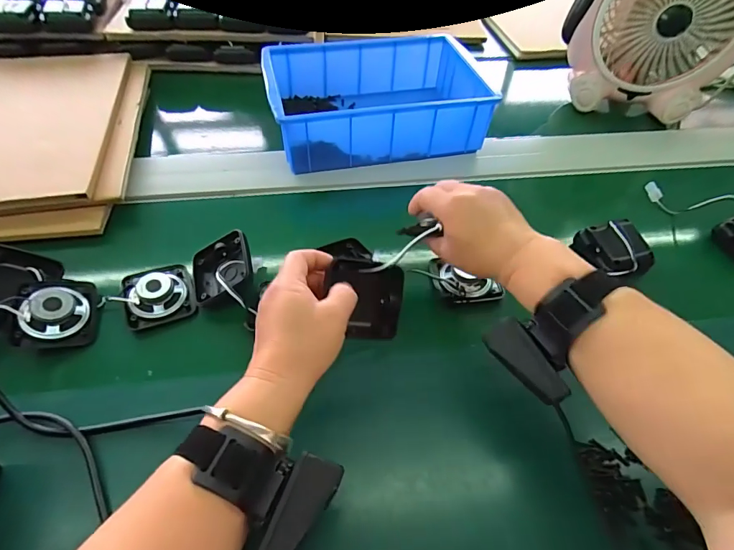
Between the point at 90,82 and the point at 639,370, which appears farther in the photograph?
the point at 90,82

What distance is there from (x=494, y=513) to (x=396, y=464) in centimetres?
9.5

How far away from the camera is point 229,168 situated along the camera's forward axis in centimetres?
59.1

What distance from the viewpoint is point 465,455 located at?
0.398 metres

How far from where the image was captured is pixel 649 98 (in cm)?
66.9

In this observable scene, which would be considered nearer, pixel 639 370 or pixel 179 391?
pixel 639 370

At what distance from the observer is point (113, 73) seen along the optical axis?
66.6 cm

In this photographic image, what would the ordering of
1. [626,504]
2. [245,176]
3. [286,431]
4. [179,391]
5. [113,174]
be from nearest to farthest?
[286,431] < [626,504] < [179,391] < [113,174] < [245,176]

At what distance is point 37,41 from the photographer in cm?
67.8

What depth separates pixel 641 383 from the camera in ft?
0.892

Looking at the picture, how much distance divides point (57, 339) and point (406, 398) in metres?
0.340

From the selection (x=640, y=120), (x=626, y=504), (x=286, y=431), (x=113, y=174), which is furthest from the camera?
(x=640, y=120)

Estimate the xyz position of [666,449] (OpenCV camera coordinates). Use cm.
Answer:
(18.3, 10.7, 25.8)

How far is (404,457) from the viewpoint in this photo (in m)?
0.409

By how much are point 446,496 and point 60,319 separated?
0.397 m

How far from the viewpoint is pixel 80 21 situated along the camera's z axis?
0.669 m

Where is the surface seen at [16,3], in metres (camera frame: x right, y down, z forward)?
(-0.548, -0.425, 0.659)

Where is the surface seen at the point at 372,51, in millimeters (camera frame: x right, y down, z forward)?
(8, -346, 651)

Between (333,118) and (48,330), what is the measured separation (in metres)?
0.373

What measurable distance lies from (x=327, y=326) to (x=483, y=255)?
14.2 cm

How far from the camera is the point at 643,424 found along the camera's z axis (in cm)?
27.0

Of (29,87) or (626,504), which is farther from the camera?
(29,87)

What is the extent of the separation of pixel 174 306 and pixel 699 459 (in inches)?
17.20
